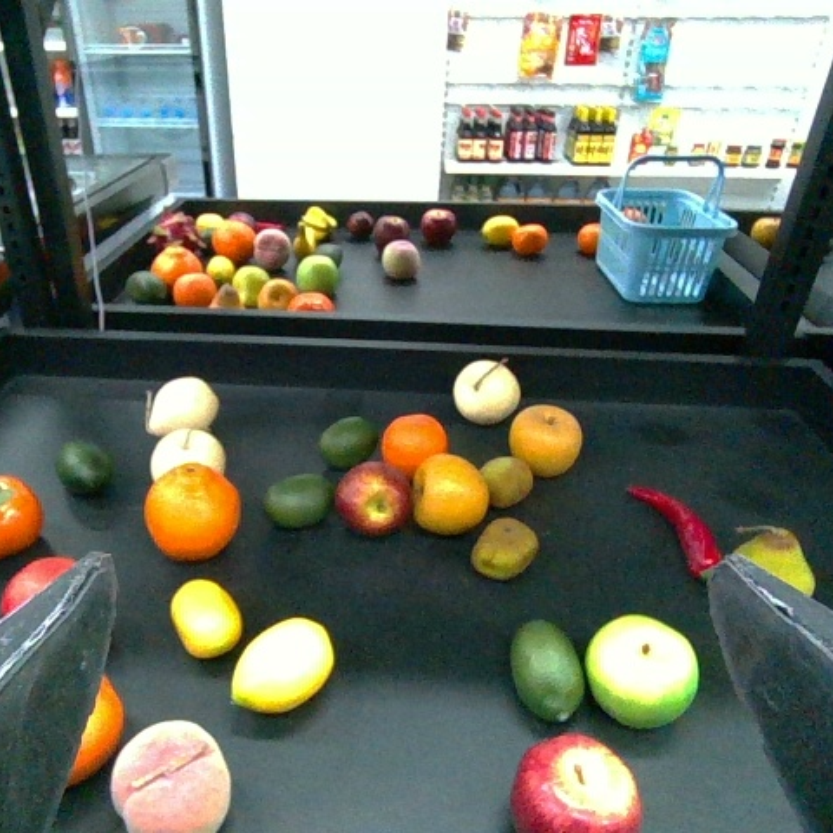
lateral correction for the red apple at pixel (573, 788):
right
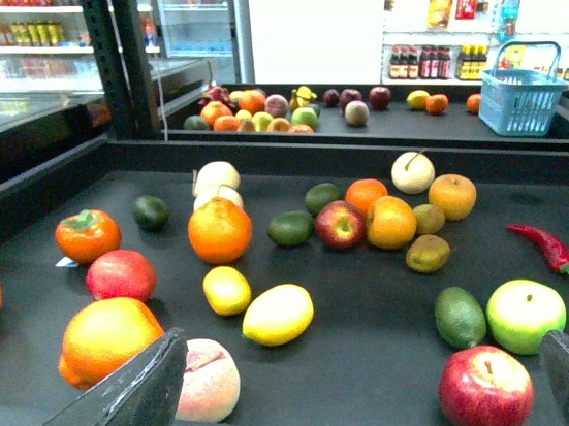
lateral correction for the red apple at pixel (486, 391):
right
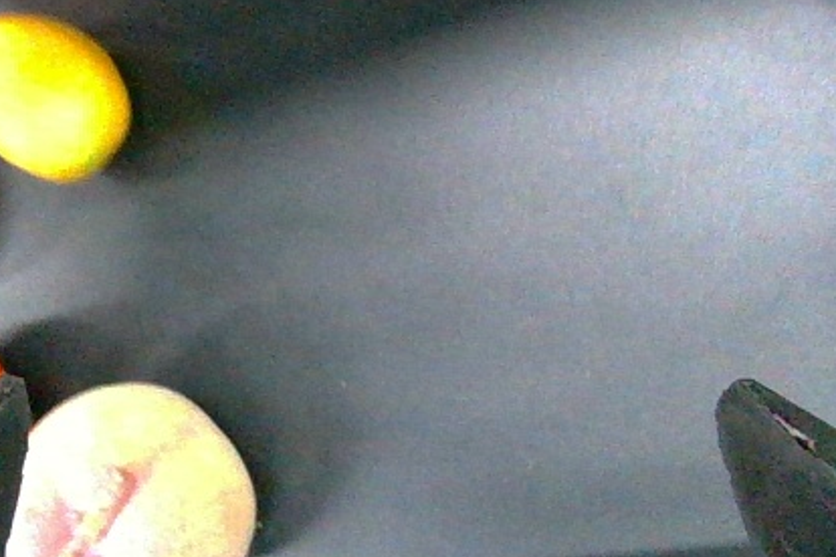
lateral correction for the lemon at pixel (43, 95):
left
